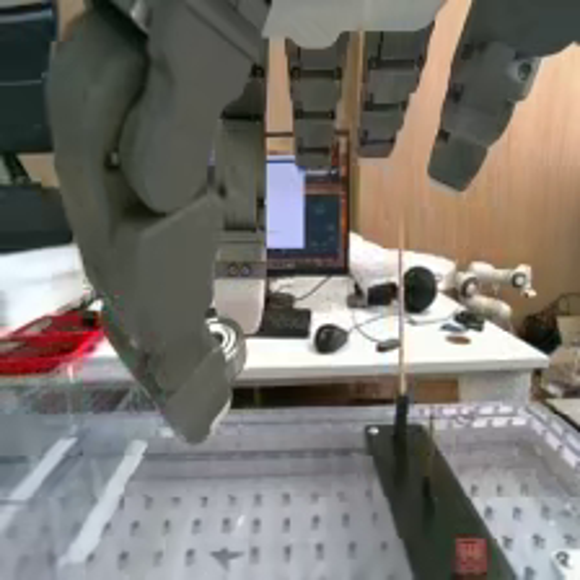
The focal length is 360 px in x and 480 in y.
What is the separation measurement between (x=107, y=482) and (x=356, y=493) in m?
0.224

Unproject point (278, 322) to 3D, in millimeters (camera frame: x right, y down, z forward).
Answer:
(-39, 65, 910)

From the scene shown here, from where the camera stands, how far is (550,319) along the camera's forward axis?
8.584 feet

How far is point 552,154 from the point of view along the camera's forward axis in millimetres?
2580

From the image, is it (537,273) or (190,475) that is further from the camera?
(537,273)

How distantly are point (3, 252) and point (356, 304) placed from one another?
3.292ft

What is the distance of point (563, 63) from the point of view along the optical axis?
2516 millimetres

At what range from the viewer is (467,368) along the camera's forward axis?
740mm

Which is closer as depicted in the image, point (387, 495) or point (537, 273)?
point (387, 495)

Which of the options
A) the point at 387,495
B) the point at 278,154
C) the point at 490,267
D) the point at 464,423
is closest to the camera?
the point at 387,495

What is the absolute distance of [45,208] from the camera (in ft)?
3.634

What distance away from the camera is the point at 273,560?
25.9cm

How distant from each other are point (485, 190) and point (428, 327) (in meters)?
2.013

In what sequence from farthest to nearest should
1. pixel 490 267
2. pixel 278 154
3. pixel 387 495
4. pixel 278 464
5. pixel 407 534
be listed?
pixel 490 267
pixel 278 154
pixel 278 464
pixel 387 495
pixel 407 534

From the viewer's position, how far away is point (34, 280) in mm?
1038

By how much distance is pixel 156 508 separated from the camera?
301mm

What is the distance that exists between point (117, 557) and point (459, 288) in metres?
2.530

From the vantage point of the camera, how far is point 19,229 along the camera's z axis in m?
1.016

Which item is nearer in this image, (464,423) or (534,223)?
(464,423)

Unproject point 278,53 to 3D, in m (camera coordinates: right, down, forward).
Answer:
(-0.109, -1.262, 2.508)

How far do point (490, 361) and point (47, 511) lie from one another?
763mm

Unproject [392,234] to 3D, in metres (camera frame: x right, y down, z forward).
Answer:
(0.686, -0.285, 2.470)

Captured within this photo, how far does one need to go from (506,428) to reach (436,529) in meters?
0.187
